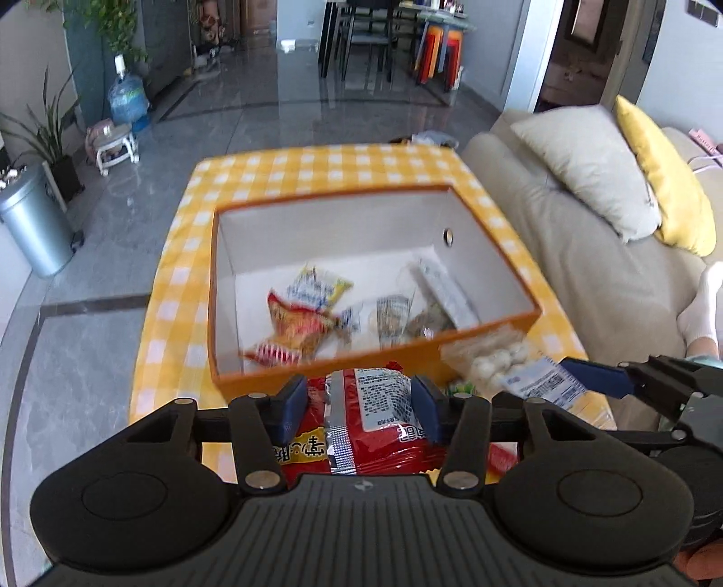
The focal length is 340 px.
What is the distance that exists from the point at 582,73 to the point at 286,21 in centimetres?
352.5

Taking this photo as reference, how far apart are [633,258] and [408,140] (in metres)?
0.796

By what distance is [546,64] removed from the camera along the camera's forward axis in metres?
1.582

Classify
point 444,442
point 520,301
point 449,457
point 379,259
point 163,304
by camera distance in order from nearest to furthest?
point 449,457 → point 444,442 → point 520,301 → point 163,304 → point 379,259

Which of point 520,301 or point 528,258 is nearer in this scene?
point 520,301

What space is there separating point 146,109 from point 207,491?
2.485m

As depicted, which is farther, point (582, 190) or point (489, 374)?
point (582, 190)

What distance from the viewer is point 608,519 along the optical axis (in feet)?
0.126

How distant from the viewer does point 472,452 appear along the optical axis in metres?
0.070

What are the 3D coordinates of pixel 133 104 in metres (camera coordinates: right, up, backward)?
(-1.455, 1.244, -1.484)

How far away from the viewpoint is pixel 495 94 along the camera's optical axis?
1958 mm

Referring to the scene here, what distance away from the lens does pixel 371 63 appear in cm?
270.8

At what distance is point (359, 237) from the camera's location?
1.404 ft

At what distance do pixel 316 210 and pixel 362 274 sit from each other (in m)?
0.107

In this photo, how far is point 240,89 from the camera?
6.906ft

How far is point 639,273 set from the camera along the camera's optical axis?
0.498 meters

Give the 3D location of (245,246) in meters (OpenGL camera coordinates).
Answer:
(-0.142, 0.066, -0.386)

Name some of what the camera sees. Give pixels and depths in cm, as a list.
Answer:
- red snack bag (375, 420): 12.7 cm
- orange box (331, 360): 23.5 cm
